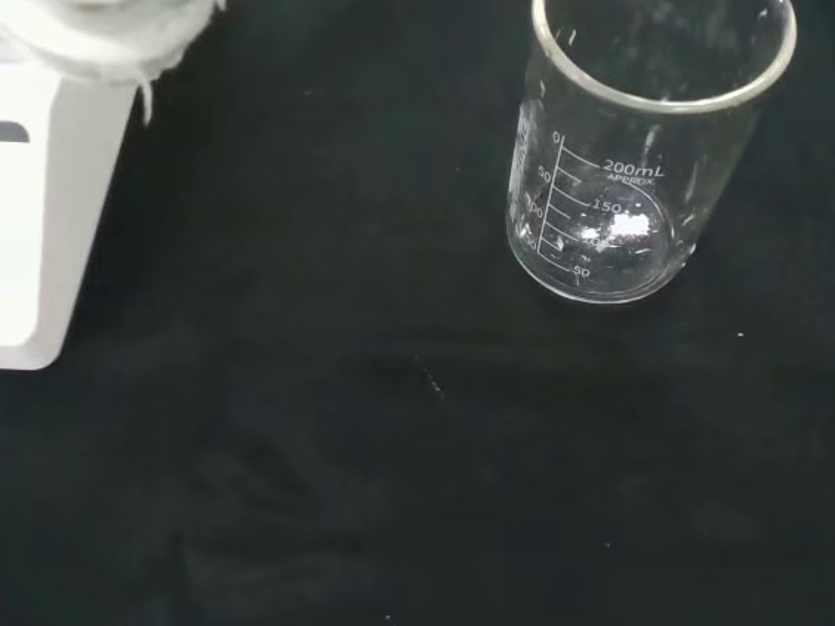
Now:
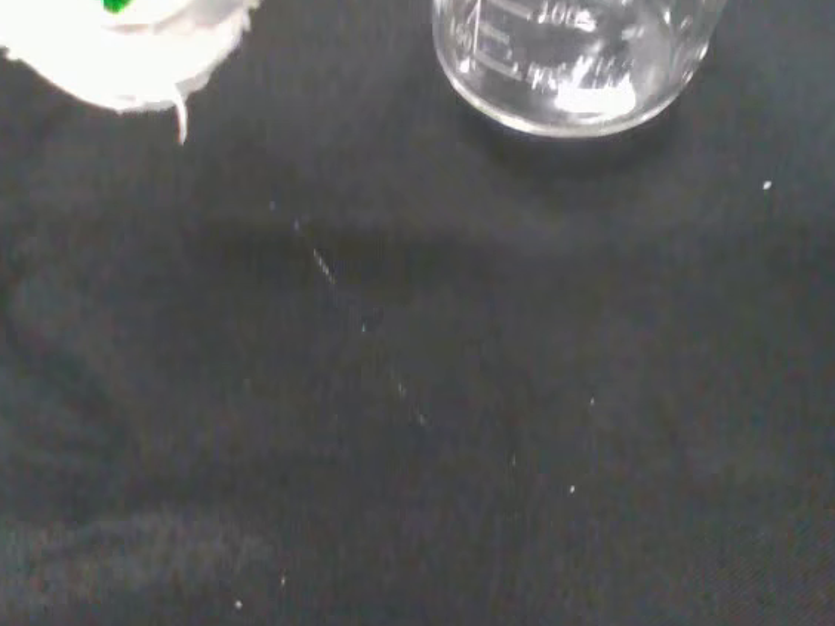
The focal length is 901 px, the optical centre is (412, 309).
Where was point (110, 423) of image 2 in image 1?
[296, 493]
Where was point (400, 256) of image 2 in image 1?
[485, 381]
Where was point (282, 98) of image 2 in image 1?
[399, 268]
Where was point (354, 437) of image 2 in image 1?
[458, 505]
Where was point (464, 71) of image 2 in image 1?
[527, 253]
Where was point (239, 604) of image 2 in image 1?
[388, 615]
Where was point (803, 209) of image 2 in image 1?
[759, 354]
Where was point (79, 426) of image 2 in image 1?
[276, 495]
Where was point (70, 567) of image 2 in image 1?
[277, 588]
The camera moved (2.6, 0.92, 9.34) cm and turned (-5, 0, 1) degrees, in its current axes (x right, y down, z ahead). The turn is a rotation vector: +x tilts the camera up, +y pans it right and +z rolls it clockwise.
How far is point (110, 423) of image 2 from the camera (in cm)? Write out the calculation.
Match in image 1: (296, 493)
Lens distortion: small
With the camera's turn undone = (296, 493) rotated by (5, 0, -1) degrees = (300, 414)
Disparity in x = 300 - 110 = 190 px
Pixels from centre = 300 - 412 = -112 px
Depth = (focal length * move right - pixels from centre * move ahead) / disparity = (901 * 2.6 - (-112) * 9.34) / 190 = (2342.6 - (-1046.08)) / 190 = 3388.68 / 190 = 17.8 cm
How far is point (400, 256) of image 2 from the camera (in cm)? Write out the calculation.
Match in image 1: (485, 381)
Lens distortion: small
With the camera's turn undone = (485, 381) rotated by (5, 0, -1) degrees = (485, 301)
Disparity in x = 485 - 400 = 85 px
Pixels from centre = 485 - 412 = 73 px
Depth = (focal length * move right - pixels from centre * move ahead) / disparity = (901 * 2.6 - 73 * 9.34) / 85 = (2342.6 - 681.82) / 85 = 1660.78 / 85 = 19.5 cm
